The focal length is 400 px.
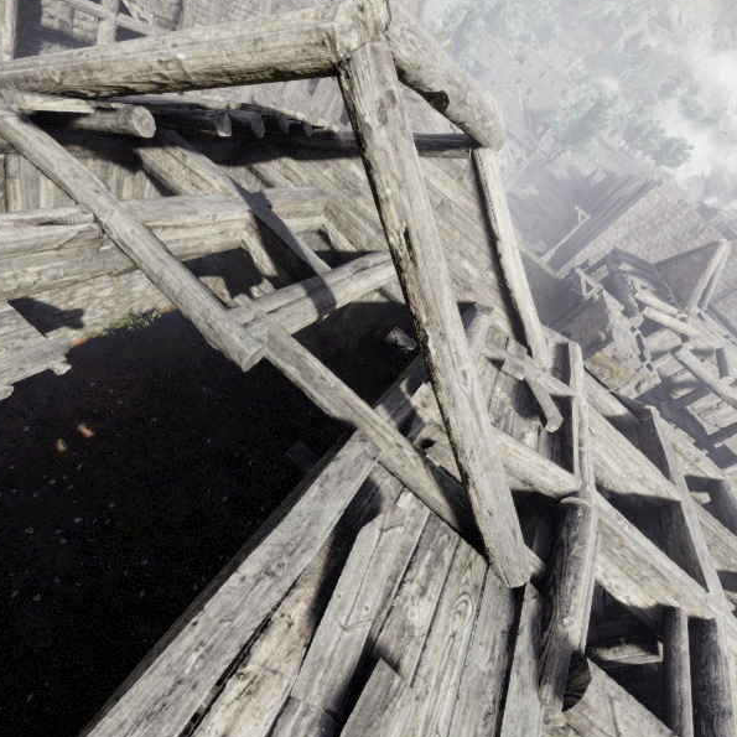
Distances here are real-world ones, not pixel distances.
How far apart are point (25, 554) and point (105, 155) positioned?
6789 millimetres

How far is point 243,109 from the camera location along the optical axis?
565cm

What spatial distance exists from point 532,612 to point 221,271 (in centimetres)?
1034

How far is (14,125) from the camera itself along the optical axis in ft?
15.2

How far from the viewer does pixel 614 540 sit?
5128 millimetres

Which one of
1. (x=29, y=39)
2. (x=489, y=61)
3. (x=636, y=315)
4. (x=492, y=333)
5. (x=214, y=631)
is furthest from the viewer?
(x=489, y=61)

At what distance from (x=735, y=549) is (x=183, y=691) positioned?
8.63 metres

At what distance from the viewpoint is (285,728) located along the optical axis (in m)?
2.59

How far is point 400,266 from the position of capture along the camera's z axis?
3.40 metres

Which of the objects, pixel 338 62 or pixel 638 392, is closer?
pixel 338 62

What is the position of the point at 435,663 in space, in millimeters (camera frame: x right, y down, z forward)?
(565, 2505, 3389)

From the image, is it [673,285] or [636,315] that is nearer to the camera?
[636,315]

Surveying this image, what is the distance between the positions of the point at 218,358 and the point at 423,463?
823cm

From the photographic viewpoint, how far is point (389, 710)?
2865 millimetres

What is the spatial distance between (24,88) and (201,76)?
2.63m

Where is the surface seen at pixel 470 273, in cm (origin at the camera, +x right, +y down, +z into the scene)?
(199, -189, 786)

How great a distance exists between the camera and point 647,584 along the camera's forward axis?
523 centimetres

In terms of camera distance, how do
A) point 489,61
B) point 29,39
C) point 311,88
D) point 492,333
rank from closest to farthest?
point 492,333 < point 29,39 < point 311,88 < point 489,61

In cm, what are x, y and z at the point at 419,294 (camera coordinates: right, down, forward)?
(43, -64, 340)

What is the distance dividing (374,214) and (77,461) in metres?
7.75

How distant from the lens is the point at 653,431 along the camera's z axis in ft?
27.7

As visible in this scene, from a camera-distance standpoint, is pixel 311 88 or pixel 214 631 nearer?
pixel 214 631

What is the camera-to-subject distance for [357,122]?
308 centimetres
